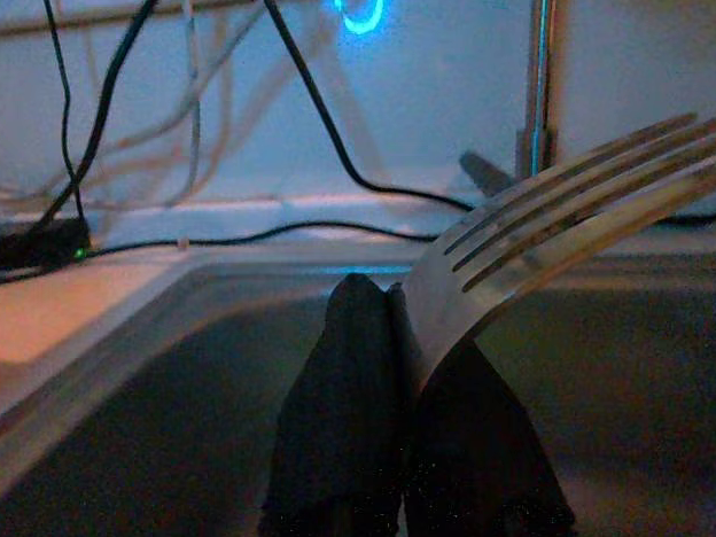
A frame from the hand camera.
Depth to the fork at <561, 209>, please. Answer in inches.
Depth: 2.8 in.
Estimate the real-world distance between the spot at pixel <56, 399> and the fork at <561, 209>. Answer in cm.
The distance is about 24.7 cm.
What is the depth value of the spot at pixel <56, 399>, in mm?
Roughly 223 mm.
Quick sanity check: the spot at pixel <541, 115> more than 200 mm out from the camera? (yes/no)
Yes
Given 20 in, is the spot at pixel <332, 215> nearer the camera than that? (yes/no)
Yes
